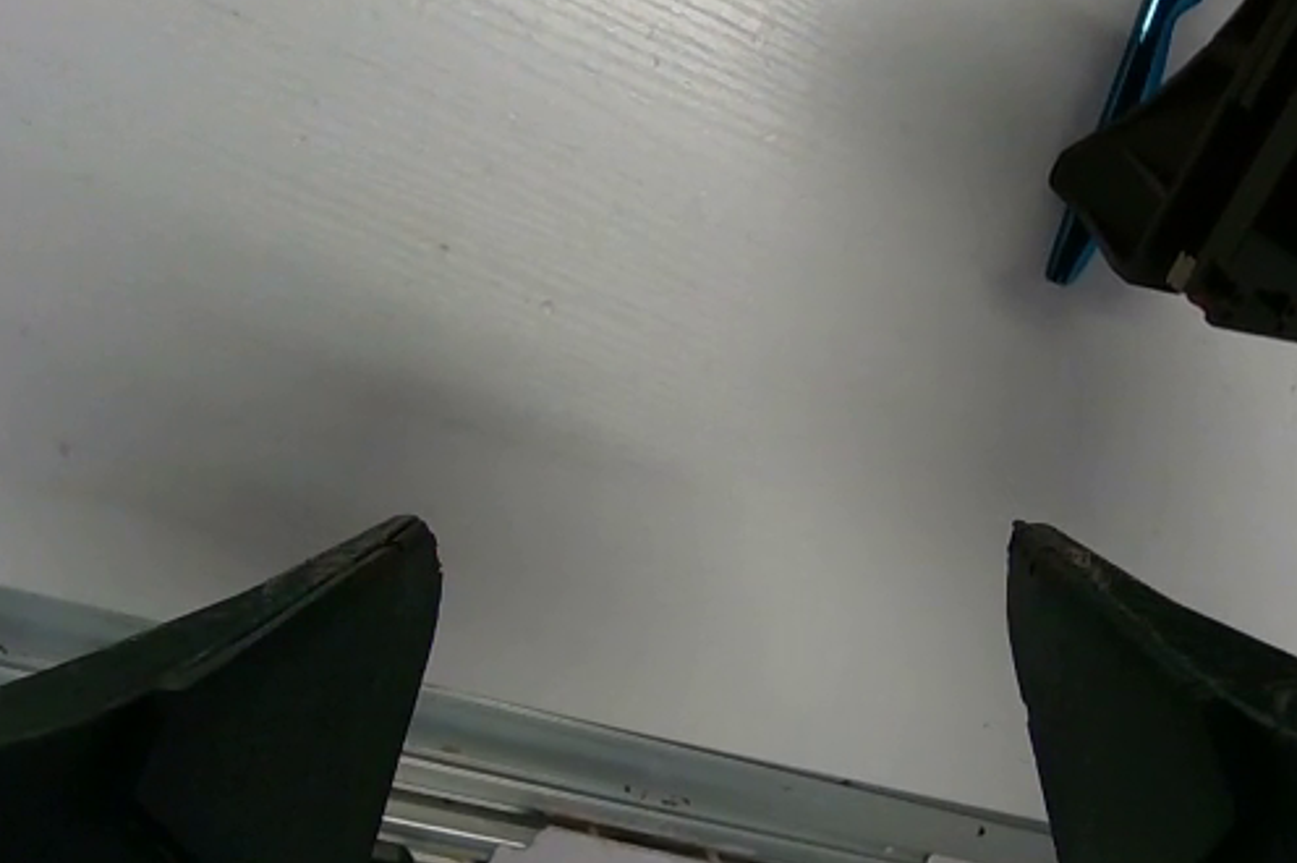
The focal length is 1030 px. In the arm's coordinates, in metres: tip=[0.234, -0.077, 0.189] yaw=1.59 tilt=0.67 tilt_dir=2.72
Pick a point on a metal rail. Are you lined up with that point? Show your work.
Metal rail: at (723, 801)
Going straight down, the gripper lands at: (553, 321)
Error right in the image ~ 0.054 m
Error up in the image ~ -0.192 m
Image right, in the arm's axes = (cos(yaw), sin(yaw)) = (cos(1.59), sin(1.59)) = (-0.019, 1.000)
Image up, in the arm's axes = (-sin(yaw), cos(yaw)) = (-1.000, -0.019)
Move = error right * image right + error up * image up = 0.054 * (-0.019, 1.000) + (-0.192) * (-1.000, -0.019) = (0.191, 0.058) m
Target = tip + move = (0.234, -0.077) + (0.191, 0.058) = (0.425, -0.019) m
Distance to move = sqrt(0.191**2 + 0.058**2) = 0.200 m
Lined up (within 0.02 m)? 0.200 >= 0.02, so no
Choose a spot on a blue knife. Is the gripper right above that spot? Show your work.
Blue knife: at (1170, 14)
Going straight down, the gripper lands at: (553, 321)
Error right in the image ~ 0.202 m
Error up in the image ~ 0.092 m
Image right, in the arm's axes = (cos(yaw), sin(yaw)) = (cos(1.59), sin(1.59)) = (-0.019, 1.000)
Image up, in the arm's axes = (-sin(yaw), cos(yaw)) = (-1.000, -0.019)
Move = error right * image right + error up * image up = 0.202 * (-0.019, 1.000) + 0.092 * (-1.000, -0.019) = (-0.096, 0.200) m
Target = tip + move = (0.234, -0.077) + (-0.096, 0.200) = (0.138, 0.123) m
Distance to move = sqrt((-0.096)**2 + 0.200**2) = 0.222 m
Lined up (within 0.02 m)? 0.222 >= 0.02, so no
